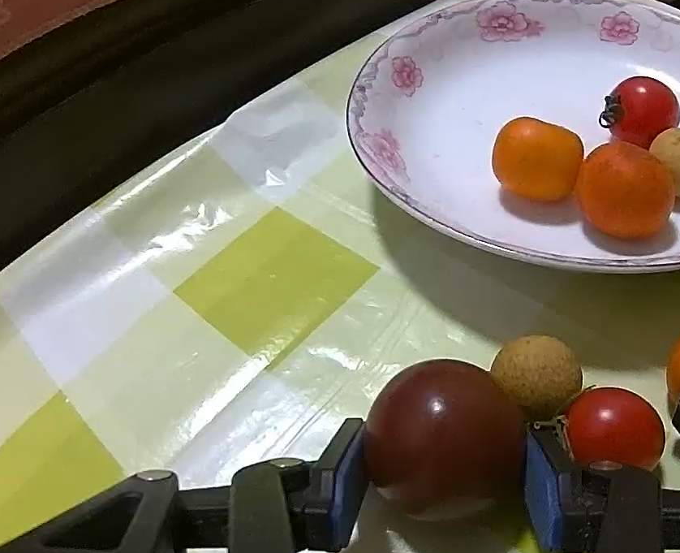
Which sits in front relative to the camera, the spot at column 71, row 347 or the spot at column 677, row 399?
spot at column 677, row 399
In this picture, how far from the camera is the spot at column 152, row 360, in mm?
202
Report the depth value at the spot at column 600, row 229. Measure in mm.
188
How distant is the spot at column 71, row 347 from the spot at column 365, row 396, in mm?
113
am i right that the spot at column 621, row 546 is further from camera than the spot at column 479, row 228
No
